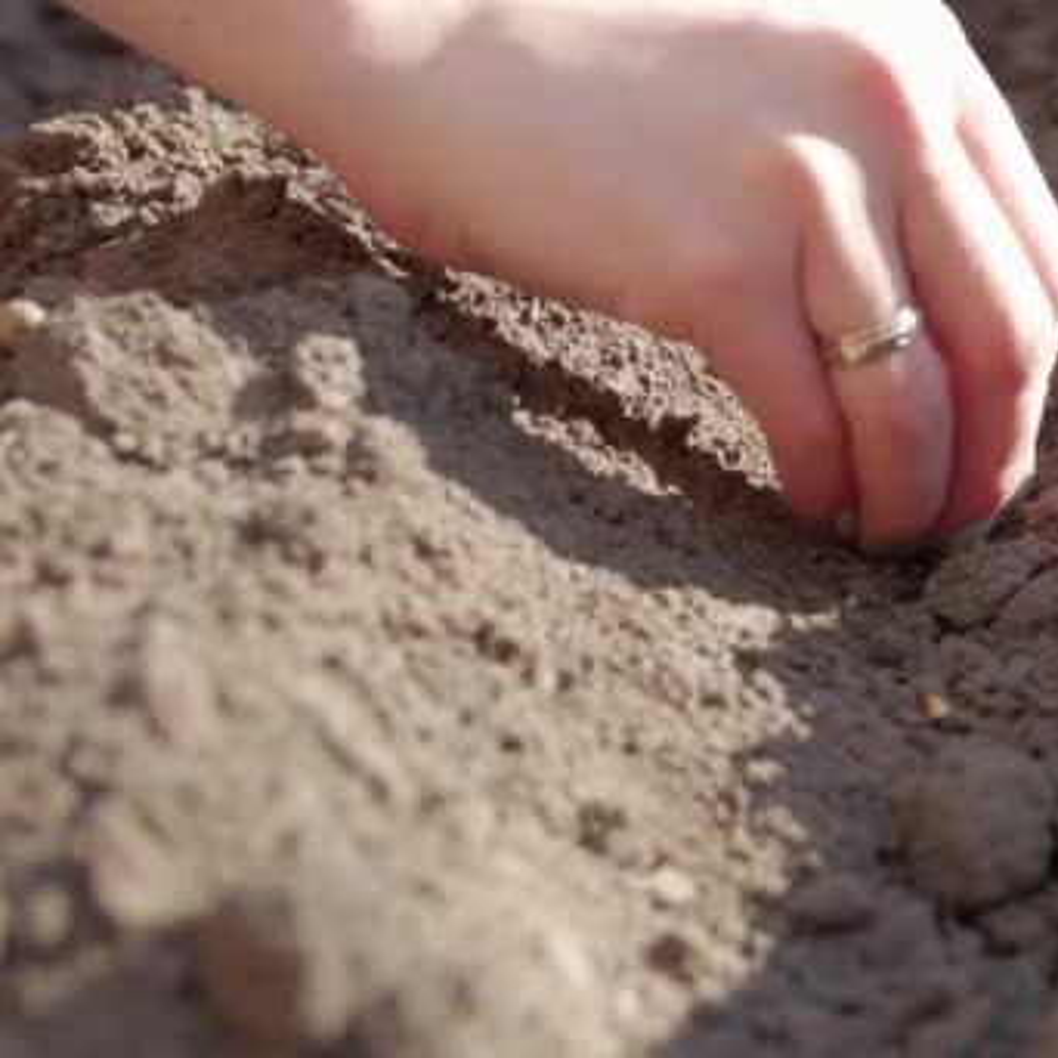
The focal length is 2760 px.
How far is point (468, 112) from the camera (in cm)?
45.3
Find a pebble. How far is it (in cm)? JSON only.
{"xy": [979, 827], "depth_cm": 41.3}
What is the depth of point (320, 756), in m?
0.38
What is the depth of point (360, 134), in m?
0.46
